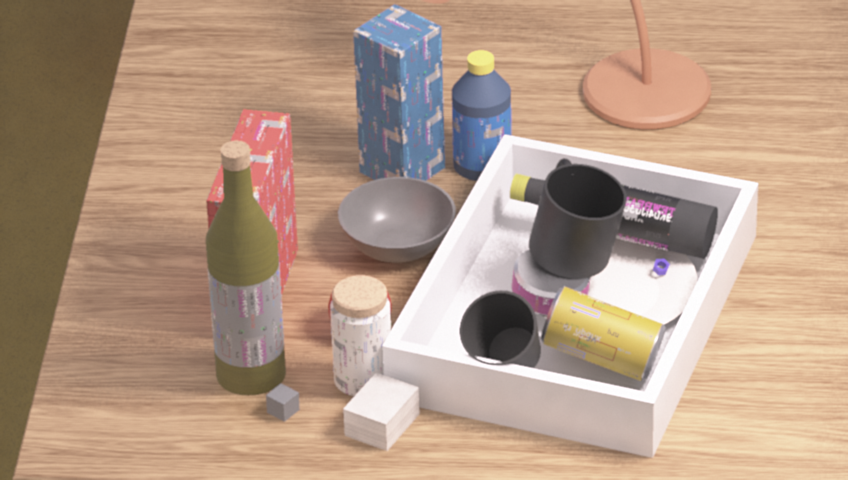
the mug at pixel (577, 220) to the box at pixel (399, 96) dist ... 0.31 m
distance from camera to the jar at pixel (358, 331) ... 3.71 m
est. distance the surface at (37, 90) to the jar at pixel (358, 331) ... 2.23 m
distant one of the can at pixel (603, 333), the surface at (37, 90) ... The surface at (37, 90)
